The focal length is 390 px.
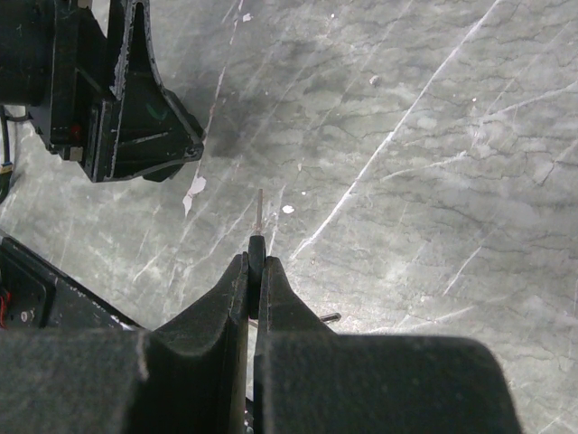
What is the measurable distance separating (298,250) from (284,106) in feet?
0.32

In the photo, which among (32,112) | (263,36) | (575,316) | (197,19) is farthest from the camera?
(197,19)

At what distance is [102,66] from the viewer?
7.89 inches

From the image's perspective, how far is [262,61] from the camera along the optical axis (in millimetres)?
271

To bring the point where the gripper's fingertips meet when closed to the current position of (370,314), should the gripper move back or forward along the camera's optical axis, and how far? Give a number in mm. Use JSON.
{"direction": "forward", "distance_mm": 83}

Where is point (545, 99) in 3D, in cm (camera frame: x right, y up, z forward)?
(12.5, 5.7, 19.4)

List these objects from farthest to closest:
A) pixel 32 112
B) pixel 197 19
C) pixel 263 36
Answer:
1. pixel 197 19
2. pixel 263 36
3. pixel 32 112

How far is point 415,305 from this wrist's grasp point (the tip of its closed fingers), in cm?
11.3

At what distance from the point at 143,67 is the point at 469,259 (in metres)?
0.20

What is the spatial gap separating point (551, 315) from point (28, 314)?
1.434 feet

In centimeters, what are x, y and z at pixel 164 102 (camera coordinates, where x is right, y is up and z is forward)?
(-7.4, 6.8, 23.0)

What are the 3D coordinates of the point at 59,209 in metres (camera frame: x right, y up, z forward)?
(-0.231, 0.008, 0.383)

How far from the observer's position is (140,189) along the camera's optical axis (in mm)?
327

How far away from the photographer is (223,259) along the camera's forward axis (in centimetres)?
28.4

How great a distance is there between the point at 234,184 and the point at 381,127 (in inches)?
4.30

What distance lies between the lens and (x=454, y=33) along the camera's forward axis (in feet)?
0.70

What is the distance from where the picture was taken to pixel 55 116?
0.20 meters

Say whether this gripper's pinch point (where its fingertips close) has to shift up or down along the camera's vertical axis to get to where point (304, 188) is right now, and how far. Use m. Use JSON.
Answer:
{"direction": "up", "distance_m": 0.036}

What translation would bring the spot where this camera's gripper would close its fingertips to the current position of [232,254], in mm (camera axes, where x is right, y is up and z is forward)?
(-29, -9, 131)

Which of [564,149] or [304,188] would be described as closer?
[564,149]

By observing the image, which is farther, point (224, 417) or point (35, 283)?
point (35, 283)

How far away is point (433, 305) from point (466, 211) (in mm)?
54

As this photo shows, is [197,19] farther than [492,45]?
Yes

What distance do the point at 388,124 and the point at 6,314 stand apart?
43.2 cm

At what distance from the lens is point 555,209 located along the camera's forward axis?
0.627 feet

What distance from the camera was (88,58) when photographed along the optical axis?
0.20 meters

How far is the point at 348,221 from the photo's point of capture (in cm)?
24.0
